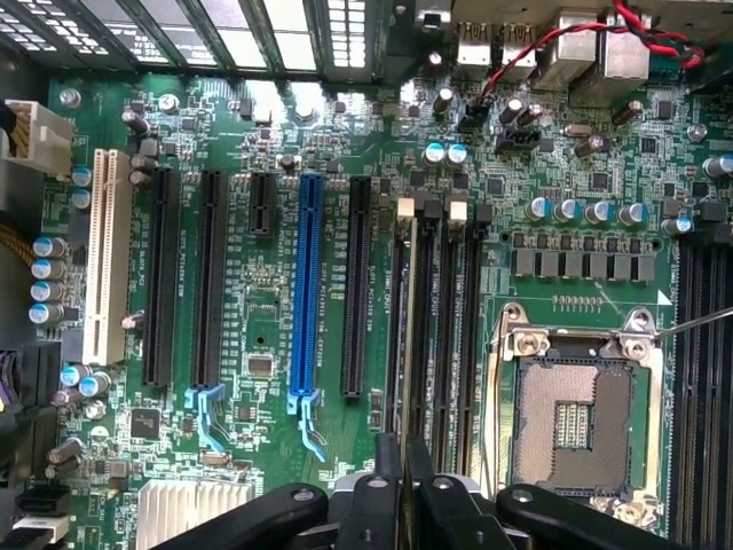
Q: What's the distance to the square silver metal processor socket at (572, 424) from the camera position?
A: 19.3 centimetres
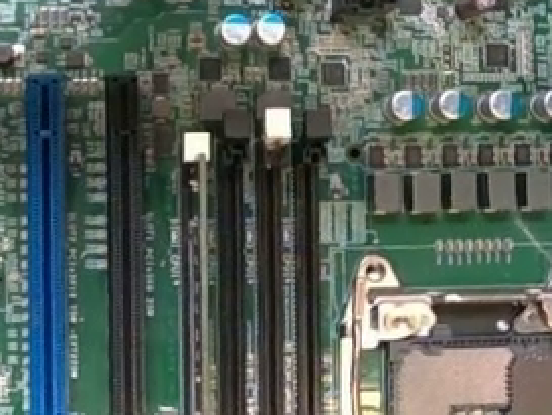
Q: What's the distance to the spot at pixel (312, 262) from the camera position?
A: 21.7 centimetres
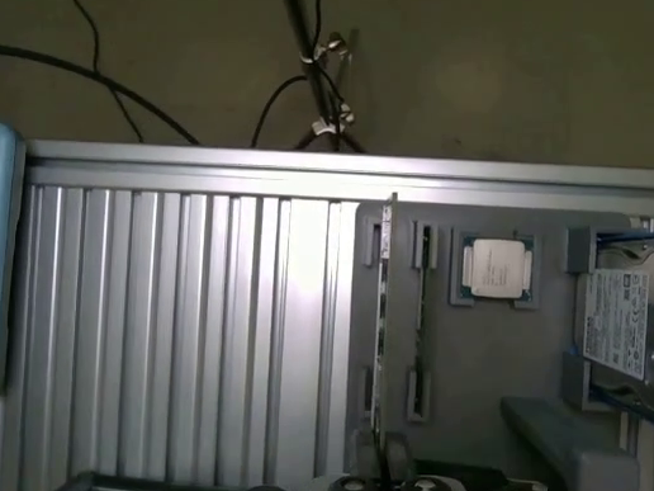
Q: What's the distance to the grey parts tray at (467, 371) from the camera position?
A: 37.2 centimetres
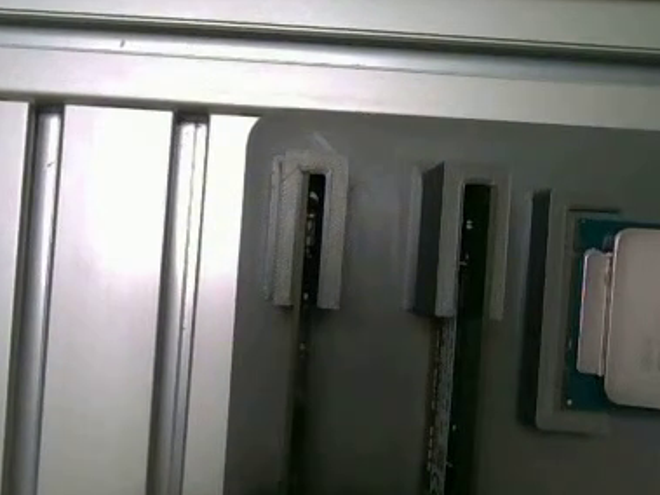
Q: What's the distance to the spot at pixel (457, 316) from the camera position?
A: 16.1 centimetres
